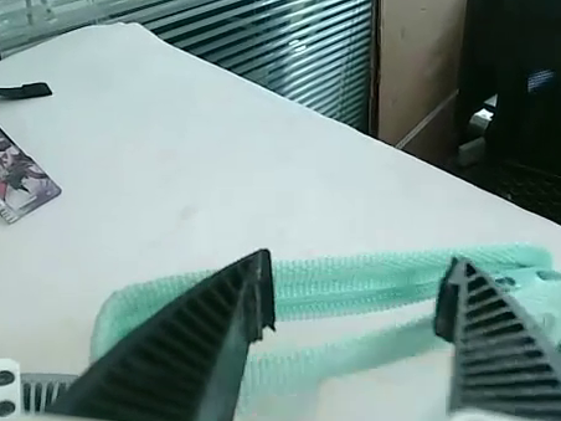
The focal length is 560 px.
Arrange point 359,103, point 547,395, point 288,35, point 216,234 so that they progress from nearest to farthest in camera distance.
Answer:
1. point 547,395
2. point 216,234
3. point 288,35
4. point 359,103

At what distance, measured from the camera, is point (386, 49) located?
3.877 ft

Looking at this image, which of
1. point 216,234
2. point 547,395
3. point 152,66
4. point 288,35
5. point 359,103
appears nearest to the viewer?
point 547,395

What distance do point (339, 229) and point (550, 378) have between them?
395 millimetres

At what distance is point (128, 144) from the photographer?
560mm

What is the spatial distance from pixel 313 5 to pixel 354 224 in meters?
0.783

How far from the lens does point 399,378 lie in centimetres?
35.9

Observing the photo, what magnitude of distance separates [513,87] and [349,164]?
1.014ft

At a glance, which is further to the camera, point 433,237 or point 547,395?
point 433,237

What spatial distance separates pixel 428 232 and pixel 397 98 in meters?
0.897

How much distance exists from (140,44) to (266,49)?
39.7 centimetres

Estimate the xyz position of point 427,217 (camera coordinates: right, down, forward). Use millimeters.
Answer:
(132, 7, 497)

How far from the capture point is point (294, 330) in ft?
1.306

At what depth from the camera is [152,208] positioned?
0.490 meters

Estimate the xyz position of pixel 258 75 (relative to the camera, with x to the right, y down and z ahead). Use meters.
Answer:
(-0.043, -0.269, 1.101)

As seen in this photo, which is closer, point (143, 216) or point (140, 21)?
point (143, 216)

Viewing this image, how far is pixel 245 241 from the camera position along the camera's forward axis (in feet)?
1.524

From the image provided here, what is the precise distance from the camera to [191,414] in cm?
8.6

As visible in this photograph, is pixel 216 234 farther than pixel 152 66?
No

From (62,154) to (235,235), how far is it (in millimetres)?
198

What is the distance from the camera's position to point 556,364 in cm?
9.1

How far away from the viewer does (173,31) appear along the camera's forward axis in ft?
2.968

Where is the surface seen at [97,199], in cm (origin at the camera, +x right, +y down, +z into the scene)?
(-15.8, -1.0, 49.5)
